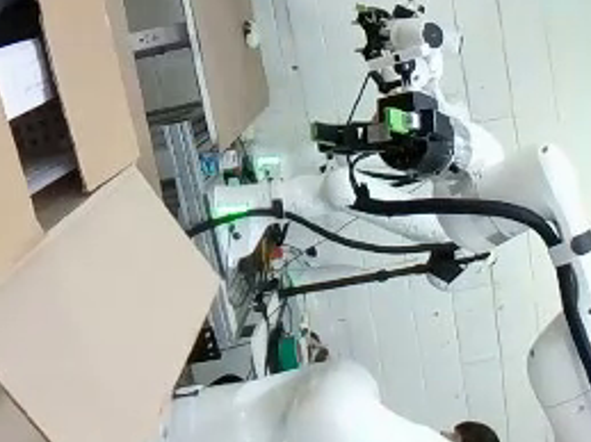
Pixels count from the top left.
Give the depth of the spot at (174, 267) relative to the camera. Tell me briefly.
It's 0.66 m away.
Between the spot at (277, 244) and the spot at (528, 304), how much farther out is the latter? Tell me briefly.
I'd say 0.79 m.
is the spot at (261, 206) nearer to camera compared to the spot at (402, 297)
Yes.
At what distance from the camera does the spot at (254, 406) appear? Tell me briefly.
0.98 m.
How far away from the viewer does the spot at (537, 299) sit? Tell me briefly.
3.34 m, roughly.
